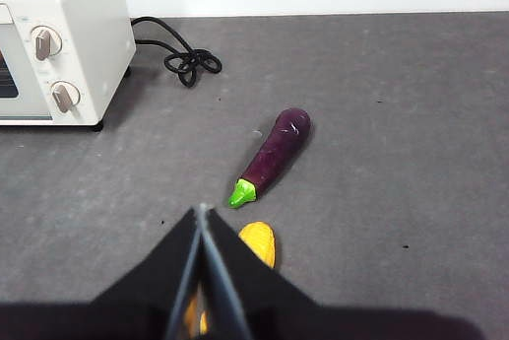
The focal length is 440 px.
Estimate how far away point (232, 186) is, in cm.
51.8
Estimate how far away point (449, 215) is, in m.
0.458
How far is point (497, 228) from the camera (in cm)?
44.1
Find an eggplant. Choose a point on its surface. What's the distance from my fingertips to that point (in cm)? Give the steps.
Where the fingertips would meet: pixel (204, 218), depth ≈ 13.4 cm
Eggplant: pixel (287, 136), depth ≈ 52.0 cm
Forward = object depth − fingertip depth = 52.0 − 13.4 = 38.6 cm
Right of the fingertips ≈ 9.8 cm
Down from the fingertips ≈ -2.2 cm
Straight-line distance = √(forward² + right² + down²) = √(38.6² + 9.8² + (-2.2)²) = 39.9 cm
